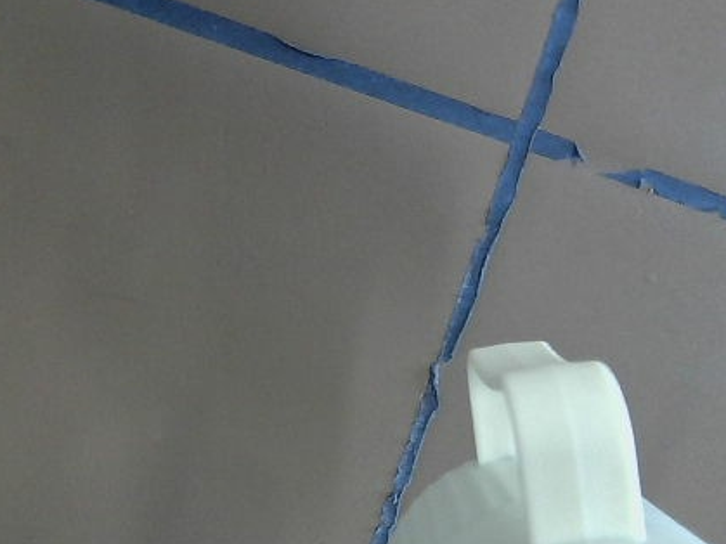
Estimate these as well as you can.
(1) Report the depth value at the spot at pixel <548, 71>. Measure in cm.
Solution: approximately 34.5 cm
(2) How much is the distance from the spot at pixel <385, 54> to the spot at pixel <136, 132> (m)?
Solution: approximately 0.105 m
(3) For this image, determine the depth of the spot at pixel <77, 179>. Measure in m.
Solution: approximately 0.324 m
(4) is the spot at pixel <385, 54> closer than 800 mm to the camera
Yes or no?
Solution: yes
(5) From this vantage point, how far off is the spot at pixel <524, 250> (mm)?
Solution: approximately 357 mm
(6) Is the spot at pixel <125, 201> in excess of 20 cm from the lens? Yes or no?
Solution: yes
